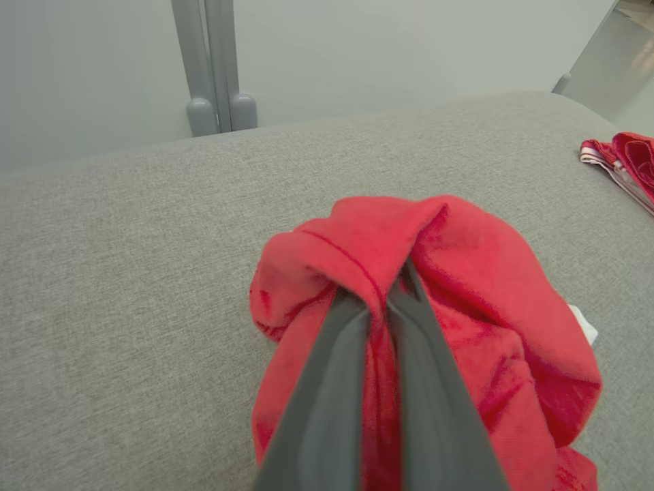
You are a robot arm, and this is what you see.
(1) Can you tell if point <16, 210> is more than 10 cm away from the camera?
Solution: Yes.
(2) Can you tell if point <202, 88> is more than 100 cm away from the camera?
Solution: No.
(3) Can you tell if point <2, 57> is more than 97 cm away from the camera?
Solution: No.
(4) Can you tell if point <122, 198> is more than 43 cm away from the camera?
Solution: No.
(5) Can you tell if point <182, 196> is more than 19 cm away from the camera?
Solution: Yes.
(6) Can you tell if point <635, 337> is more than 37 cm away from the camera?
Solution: No.
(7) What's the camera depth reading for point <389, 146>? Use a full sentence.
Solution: Seen from the camera, point <389, 146> lies at a depth of 31.7 cm.
